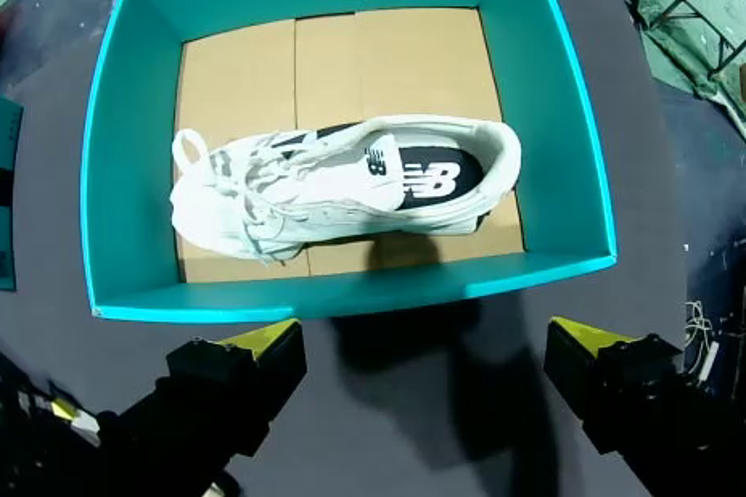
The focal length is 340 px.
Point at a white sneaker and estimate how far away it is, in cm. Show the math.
Location: (262, 195)
Endpoints: (342, 127), (350, 235)
Size in the image = √((350 - 342)² + (235 - 127)²) = 108 px
True size ≈ 7.2 cm
Distance from the camera = focal length · true size / size in the image = 340 · 7.2 / 108 = 22.7 cm
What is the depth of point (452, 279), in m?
0.218
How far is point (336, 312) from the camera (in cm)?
17.3
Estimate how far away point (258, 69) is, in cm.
30.8
